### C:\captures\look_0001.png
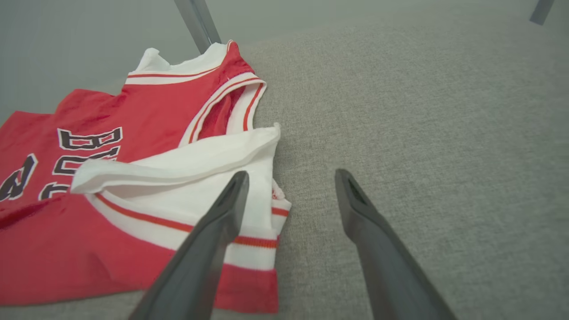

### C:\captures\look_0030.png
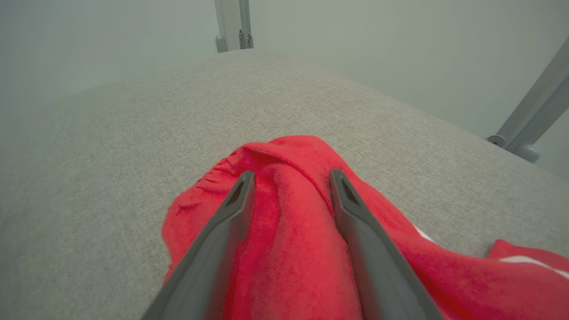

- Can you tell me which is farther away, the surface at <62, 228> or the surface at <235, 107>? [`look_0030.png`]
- The surface at <235, 107>, by depth.
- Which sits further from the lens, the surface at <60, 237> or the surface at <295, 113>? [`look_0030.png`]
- I'd go with the surface at <295, 113>.
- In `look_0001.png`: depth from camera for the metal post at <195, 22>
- About 594 millimeters from the camera.
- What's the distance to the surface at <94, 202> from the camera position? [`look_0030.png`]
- Close to 179 millimeters.
